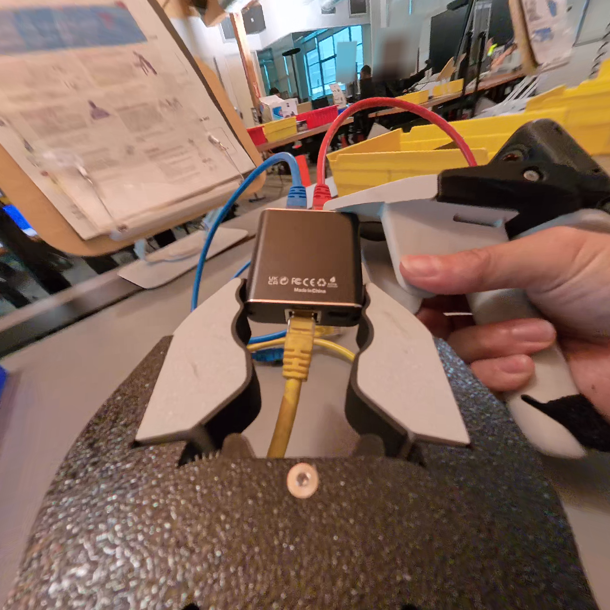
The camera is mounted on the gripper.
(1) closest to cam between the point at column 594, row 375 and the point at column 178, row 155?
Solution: The point at column 594, row 375.
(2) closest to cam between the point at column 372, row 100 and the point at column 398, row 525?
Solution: The point at column 398, row 525.
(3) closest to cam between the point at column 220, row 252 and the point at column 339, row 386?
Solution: The point at column 339, row 386.
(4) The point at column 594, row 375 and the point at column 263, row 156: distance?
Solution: Roughly 2129 millimeters.
